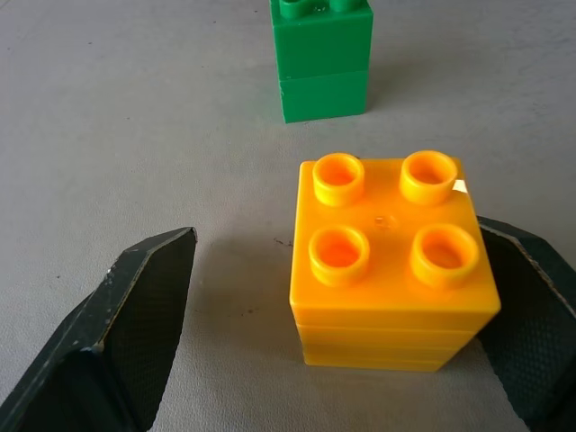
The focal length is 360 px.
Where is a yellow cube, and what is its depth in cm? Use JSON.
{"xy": [388, 269], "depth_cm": 6.4}
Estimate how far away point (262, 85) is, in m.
0.150
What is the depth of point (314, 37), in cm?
10.8
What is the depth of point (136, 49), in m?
0.180
